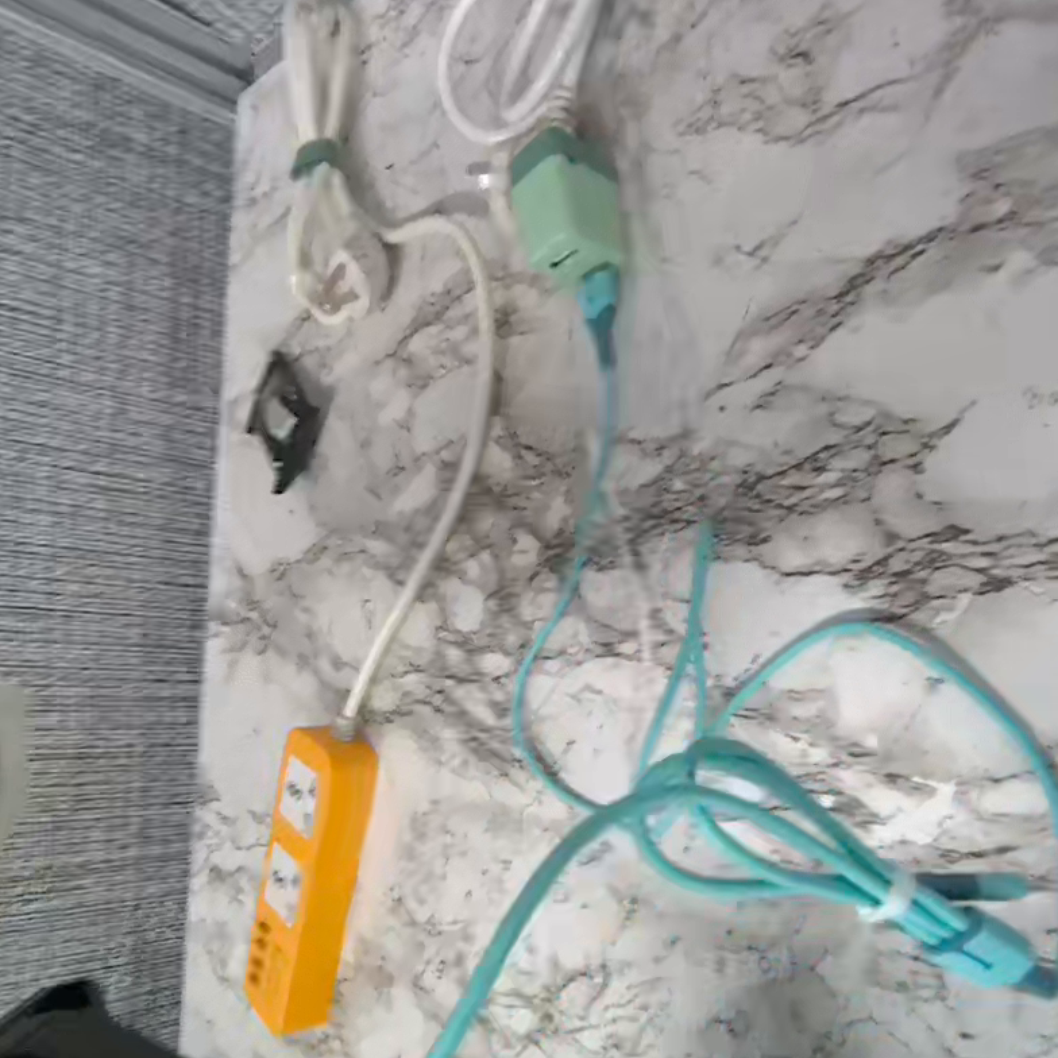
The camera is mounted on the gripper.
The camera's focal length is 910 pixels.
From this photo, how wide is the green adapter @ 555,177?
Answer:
I'd put it at 4.2 centimetres.
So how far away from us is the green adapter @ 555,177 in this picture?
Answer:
It's 35.1 centimetres away.
